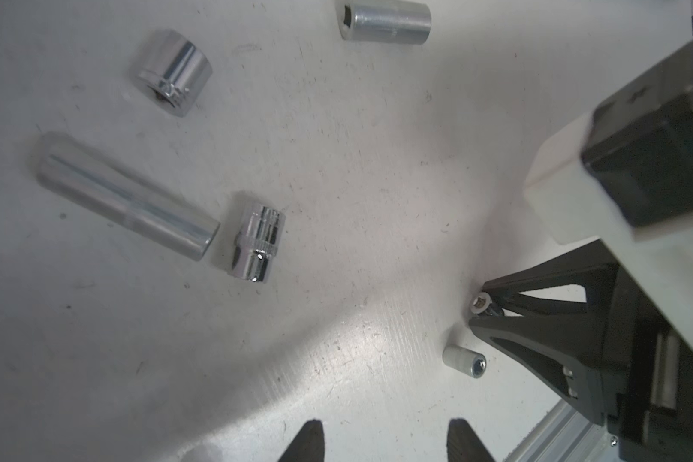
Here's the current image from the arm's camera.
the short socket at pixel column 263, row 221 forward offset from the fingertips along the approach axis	4.7 centimeters
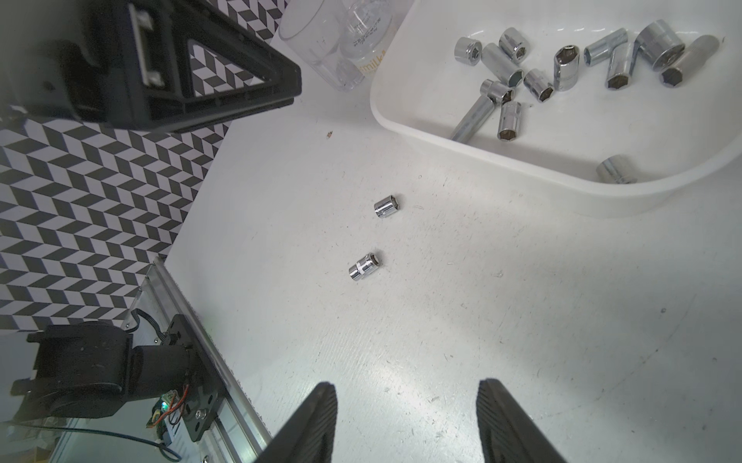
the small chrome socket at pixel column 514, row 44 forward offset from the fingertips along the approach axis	21.9 centimeters
